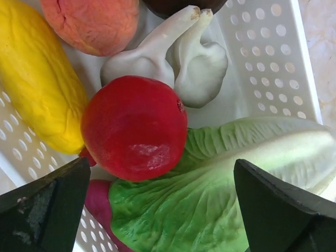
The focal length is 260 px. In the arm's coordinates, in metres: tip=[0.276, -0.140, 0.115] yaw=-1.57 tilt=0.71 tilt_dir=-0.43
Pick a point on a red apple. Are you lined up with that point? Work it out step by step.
Red apple: pixel (134, 127)
Where the gripper would land, going straight down: (152, 158)
Offset right in the image ≈ -0.012 m
Offset up in the image ≈ 0.022 m
Image right, in the arm's axes = (cos(yaw), sin(yaw)) = (cos(-1.57), sin(-1.57)) = (0.001, -1.000)
Image up, in the arm's axes = (-sin(yaw), cos(yaw)) = (1.000, 0.001)
Move = offset right * image right + offset up * image up = -0.012 * (0.001, -1.000) + 0.022 * (1.000, 0.001) = (0.022, 0.012) m
Goal = tip + move = (0.276, -0.140) + (0.022, 0.012) = (0.298, -0.128) m
Length of the move = sqrt(0.022^2 + 0.012^2) = 0.025 m
Lined up (within 0.02 m)? 0.025 >= 0.02, so no
